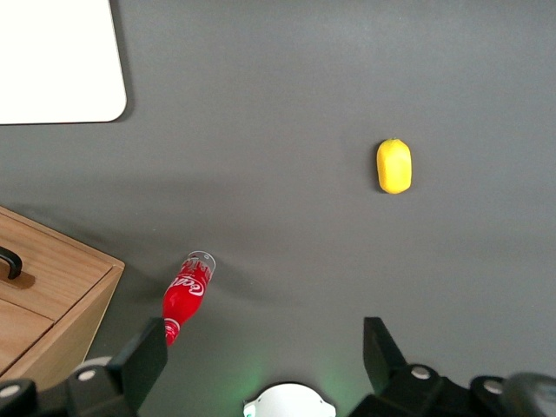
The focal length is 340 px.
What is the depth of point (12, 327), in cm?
38.3
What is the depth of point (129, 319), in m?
0.622
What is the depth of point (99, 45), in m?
0.460
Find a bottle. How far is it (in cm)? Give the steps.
Location: (184, 294)
Edges: (169, 288), (198, 306)
Size in the image = √((198 - 169)² + (306 - 288)²) = 34 px
True size ≈ 4.9 cm
Depth = focal length × true size / size in the image = 340 × 4.9 / 34 = 49.0 cm
